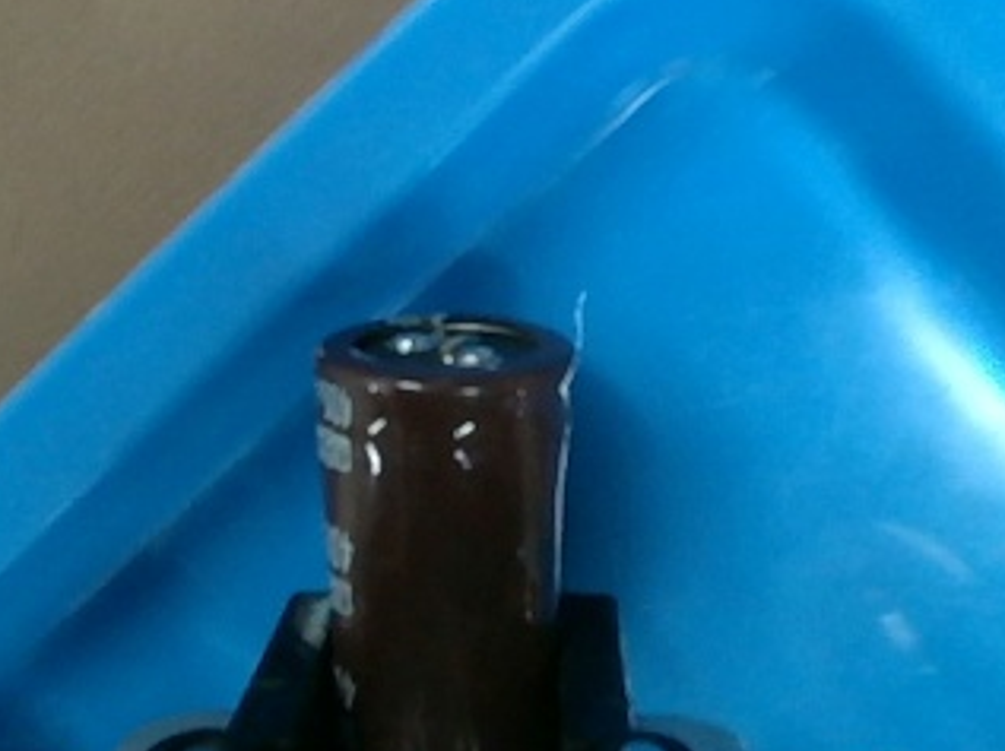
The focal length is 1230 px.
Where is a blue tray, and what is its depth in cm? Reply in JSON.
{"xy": [137, 419], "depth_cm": 13.6}
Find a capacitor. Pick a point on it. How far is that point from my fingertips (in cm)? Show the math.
Where the fingertips would meet: pixel (449, 709), depth ≈ 16.4 cm
Capacitor: pixel (445, 584), depth ≈ 12.9 cm
Forward = object depth − fingertip depth = 12.9 − 16.4 = -3.5 cm
Right of the fingertips ≈ 0.2 cm
Down from the fingertips ≈ -2.7 cm
Straight-line distance = √(forward² + right² + down²) = √((-3.5)² + 0.2² + (-2.7)²) = 4.4 cm
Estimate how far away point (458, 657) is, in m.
0.130
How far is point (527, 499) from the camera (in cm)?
13.1
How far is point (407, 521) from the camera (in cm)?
12.8
